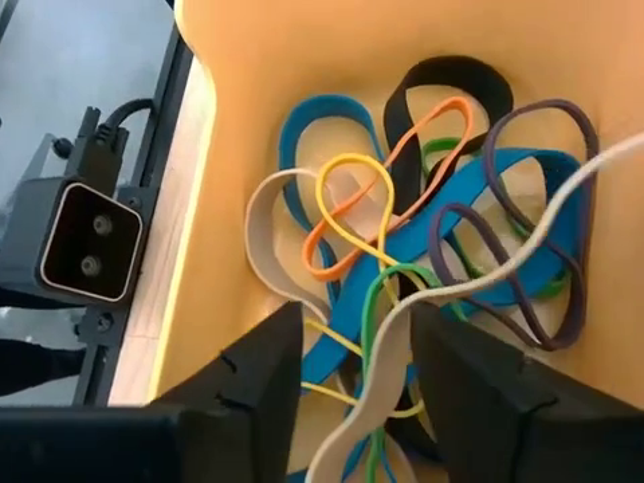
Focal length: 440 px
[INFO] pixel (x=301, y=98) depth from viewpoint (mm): 191
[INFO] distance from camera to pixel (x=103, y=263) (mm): 183
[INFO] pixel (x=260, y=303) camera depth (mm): 177
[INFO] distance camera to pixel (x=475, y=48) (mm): 167
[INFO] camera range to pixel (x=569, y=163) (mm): 142
